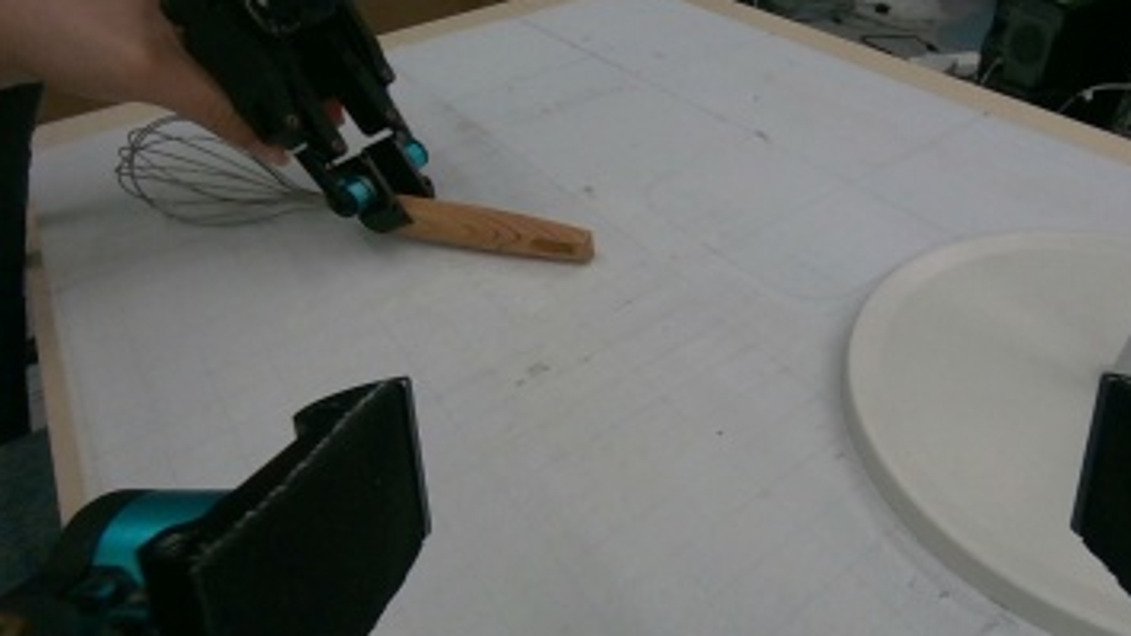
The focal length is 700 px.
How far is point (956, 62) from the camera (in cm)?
194.7
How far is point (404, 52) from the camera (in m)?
0.562
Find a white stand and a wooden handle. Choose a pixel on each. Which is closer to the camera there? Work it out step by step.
White stand: at (992, 330), depth ≈ 28.0 cm
Wooden handle: at (452, 222), depth ≈ 34.5 cm
Depths: 28.0 < 34.5
Closer: white stand
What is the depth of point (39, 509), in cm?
26.6
